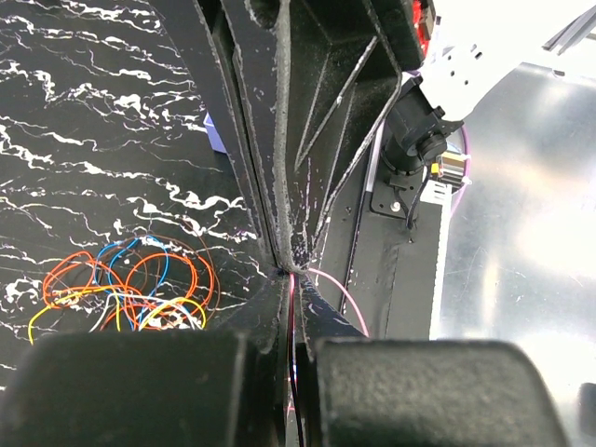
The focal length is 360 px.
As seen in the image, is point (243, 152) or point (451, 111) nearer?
point (243, 152)

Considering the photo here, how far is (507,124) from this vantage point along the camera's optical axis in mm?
596

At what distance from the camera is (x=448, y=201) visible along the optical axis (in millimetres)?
545

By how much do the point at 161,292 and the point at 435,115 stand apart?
1.330 ft

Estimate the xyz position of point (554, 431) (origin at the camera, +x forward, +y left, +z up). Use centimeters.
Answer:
(2.9, -2.1, -1.7)

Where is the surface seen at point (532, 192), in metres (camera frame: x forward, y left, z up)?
(0.558, -0.362, 0.054)

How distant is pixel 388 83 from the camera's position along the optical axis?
12.8 centimetres

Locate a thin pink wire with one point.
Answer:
[291,287]

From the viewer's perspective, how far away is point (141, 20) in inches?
24.45

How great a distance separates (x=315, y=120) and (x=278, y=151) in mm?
19

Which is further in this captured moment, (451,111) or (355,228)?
(355,228)

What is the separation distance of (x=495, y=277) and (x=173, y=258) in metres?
0.45

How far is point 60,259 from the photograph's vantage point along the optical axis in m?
0.48

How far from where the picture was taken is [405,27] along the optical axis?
11.0 centimetres

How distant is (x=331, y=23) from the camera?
0.11 m

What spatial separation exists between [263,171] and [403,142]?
38.1 centimetres

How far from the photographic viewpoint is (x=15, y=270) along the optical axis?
0.48 metres
